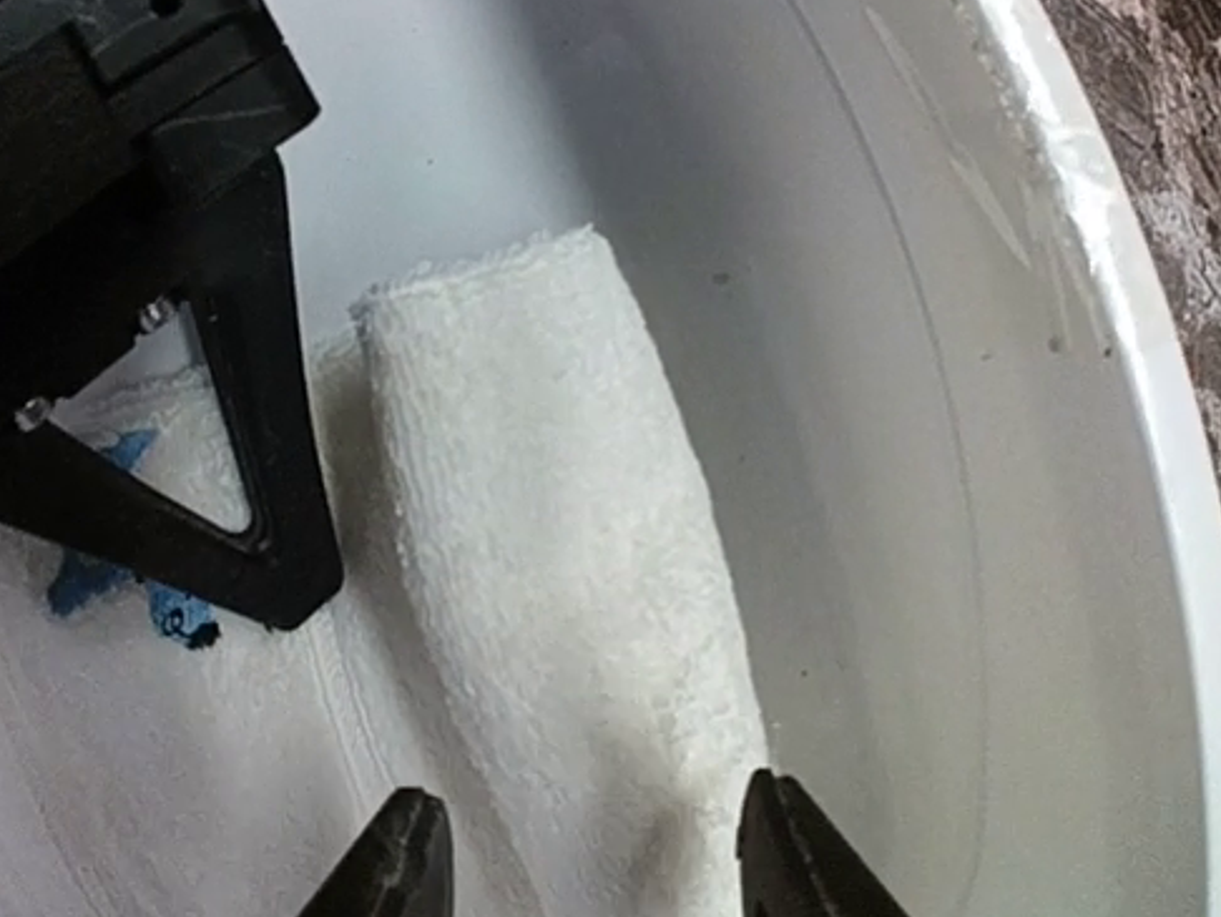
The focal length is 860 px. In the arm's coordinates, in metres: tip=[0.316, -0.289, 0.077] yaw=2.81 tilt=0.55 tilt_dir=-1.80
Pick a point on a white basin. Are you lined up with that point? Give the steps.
White basin: at (908, 222)
Where the gripper would land: (604, 775)
Offset right in the picture ~ 0.042 m
Offset up in the picture ~ 0.075 m
Picture right, in the arm's axes = (cos(yaw), sin(yaw)) = (cos(2.81), sin(2.81)) = (-0.946, 0.326)
Picture up, in the arm's axes = (-sin(yaw), cos(yaw)) = (-0.326, -0.946)
Move = offset right * picture right + offset up * picture up = 0.042 * (-0.946, 0.326) + 0.075 * (-0.326, -0.946) = (-0.064, -0.057) m
Target = tip + move = (0.316, -0.289) + (-0.064, -0.057) = (0.252, -0.346) m
Distance to move = sqrt((-0.064)**2 + (-0.057)**2) = 0.086 m
Lined up (within 0.02 m)? 0.086 >= 0.02, so no
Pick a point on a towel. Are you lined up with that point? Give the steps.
Towel: at (528, 651)
Where the gripper would land: (604, 775)
Offset right in the picture ~ -0.011 m
Offset up in the picture ~ 0.019 m
Picture right, in the arm's axes = (cos(yaw), sin(yaw)) = (cos(2.81), sin(2.81)) = (-0.946, 0.326)
Picture up, in the arm's axes = (-sin(yaw), cos(yaw)) = (-0.326, -0.946)
Move = offset right * picture right + offset up * picture up = -0.011 * (-0.946, 0.326) + 0.019 * (-0.326, -0.946) = (0.004, -0.022) m
Target = tip + move = (0.316, -0.289) + (0.004, -0.022) = (0.320, -0.311) m
Distance to move = sqrt(0.004**2 + (-0.022)**2) = 0.022 m
Lined up (within 0.02 m)? 0.022 >= 0.02, so no
